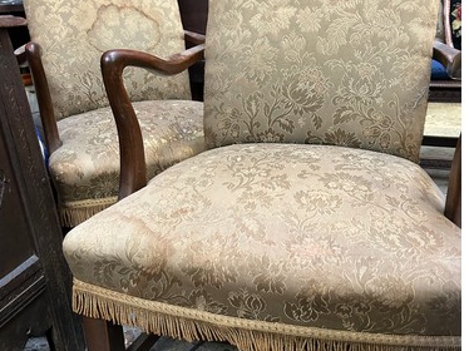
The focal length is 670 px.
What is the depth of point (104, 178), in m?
1.540
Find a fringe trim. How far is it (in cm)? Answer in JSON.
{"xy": [272, 335], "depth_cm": 99.9}
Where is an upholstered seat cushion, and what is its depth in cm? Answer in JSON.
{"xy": [282, 257], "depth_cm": 95.5}
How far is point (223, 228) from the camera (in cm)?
99.9
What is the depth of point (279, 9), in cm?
127.0
